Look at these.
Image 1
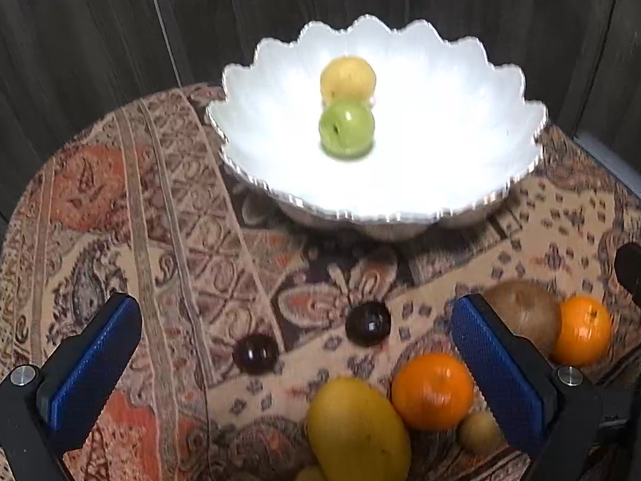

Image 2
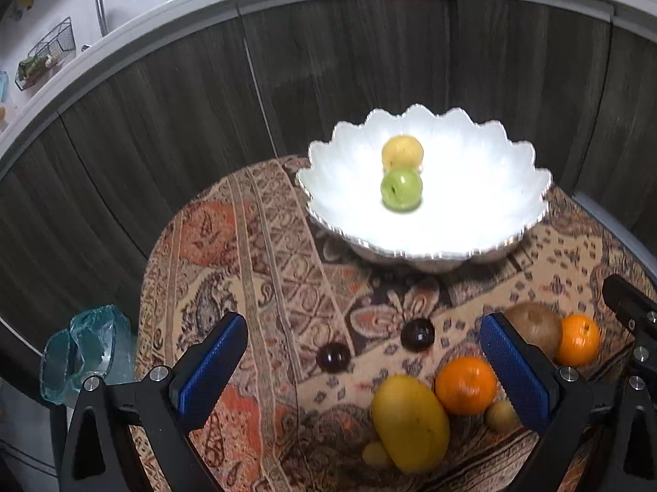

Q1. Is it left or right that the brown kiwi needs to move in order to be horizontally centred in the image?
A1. left

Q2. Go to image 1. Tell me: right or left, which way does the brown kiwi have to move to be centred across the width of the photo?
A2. left

